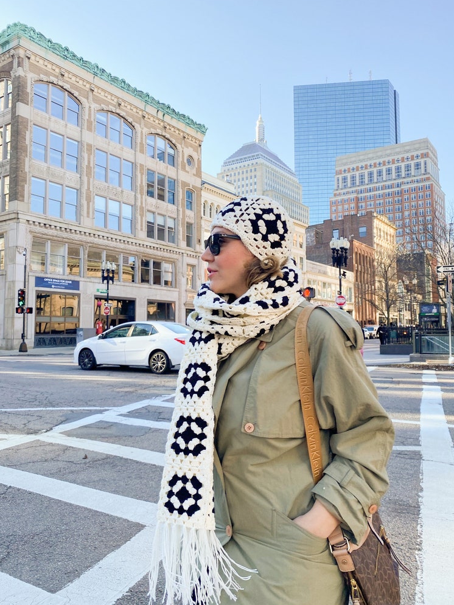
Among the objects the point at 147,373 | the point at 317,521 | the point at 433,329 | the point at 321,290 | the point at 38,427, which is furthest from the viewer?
the point at 321,290

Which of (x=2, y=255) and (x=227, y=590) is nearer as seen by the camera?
(x=227, y=590)

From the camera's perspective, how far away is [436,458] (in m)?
5.48

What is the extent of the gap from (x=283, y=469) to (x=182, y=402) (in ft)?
1.45

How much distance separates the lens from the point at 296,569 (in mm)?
1376

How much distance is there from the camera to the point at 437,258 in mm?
29577

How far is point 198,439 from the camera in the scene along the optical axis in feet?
5.22

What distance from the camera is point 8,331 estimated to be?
30.2 m

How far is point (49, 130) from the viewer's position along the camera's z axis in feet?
108

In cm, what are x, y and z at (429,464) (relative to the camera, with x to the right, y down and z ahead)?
(237, 190, 524)

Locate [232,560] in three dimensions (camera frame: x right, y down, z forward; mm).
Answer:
(17, 847, 1485)

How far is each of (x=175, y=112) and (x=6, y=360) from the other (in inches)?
1242

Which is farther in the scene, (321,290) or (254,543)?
(321,290)

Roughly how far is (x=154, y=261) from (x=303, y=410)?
1591 inches

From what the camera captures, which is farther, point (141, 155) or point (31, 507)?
point (141, 155)

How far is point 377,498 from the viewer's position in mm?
1440

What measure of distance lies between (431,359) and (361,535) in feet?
63.9

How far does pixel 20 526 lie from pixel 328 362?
3.37m

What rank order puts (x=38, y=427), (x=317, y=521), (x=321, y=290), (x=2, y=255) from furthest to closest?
(x=321, y=290), (x=2, y=255), (x=38, y=427), (x=317, y=521)

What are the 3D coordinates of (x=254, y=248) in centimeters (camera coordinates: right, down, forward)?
(10, -20, 169)

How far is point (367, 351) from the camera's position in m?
30.4

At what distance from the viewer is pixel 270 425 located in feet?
4.74

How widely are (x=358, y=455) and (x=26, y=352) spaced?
28017 millimetres
